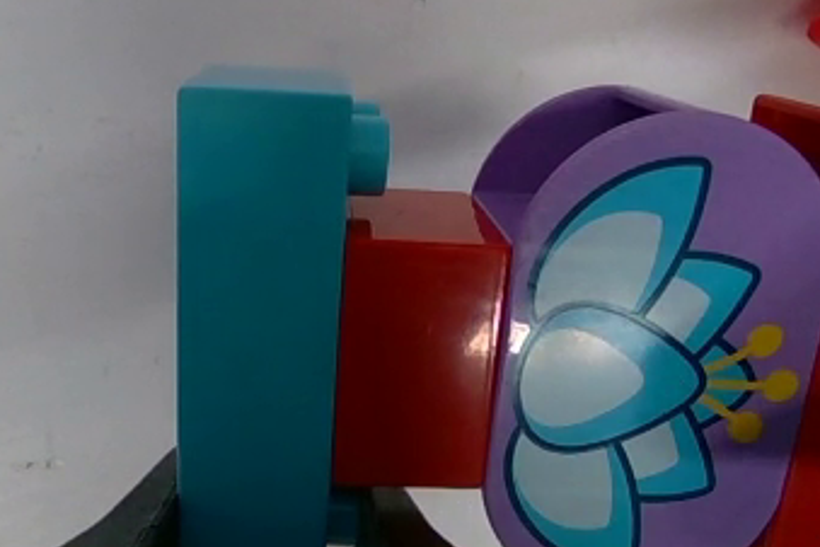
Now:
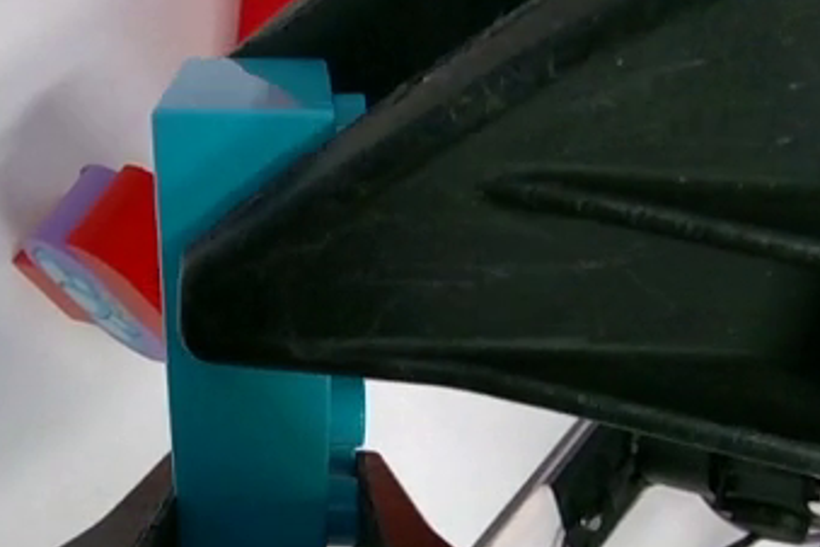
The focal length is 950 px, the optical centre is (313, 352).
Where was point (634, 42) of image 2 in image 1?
moved
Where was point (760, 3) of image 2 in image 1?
moved
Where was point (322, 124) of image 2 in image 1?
moved
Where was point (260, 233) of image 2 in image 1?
moved
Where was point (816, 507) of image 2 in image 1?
out of view
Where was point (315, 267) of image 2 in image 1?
moved
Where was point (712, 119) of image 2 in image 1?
moved
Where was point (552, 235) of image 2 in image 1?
moved
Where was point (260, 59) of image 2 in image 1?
moved
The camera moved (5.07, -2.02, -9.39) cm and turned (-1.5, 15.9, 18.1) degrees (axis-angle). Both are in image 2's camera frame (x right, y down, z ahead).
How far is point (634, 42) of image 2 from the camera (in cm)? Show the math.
Match in image 1: it moved, so can't triangulate
Depth by eye ≈ 8.4 cm
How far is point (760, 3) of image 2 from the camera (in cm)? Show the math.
Match in image 1: it moved, so can't triangulate
Depth by eye ≈ 8.2 cm
